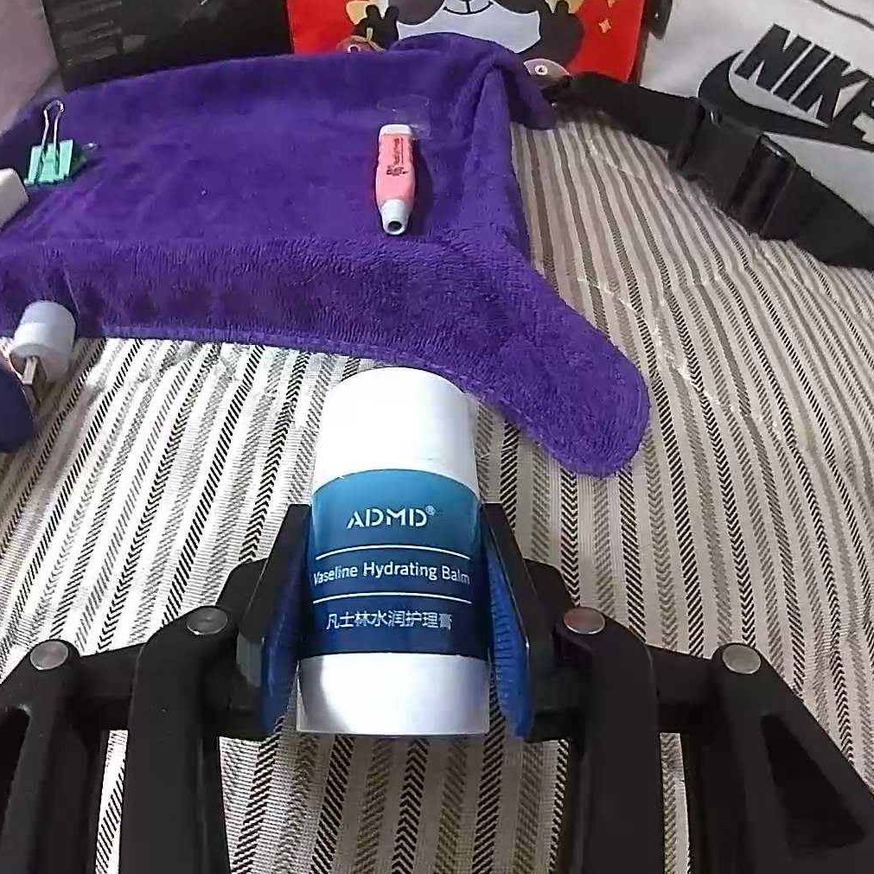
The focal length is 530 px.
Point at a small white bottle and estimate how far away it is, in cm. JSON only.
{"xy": [396, 642], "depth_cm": 8.0}
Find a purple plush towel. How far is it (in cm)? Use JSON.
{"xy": [223, 209], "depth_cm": 21.7}
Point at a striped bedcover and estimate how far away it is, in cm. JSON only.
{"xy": [838, 494], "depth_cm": 12.1}
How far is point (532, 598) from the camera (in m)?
0.080
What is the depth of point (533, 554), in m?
0.123
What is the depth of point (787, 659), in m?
0.093
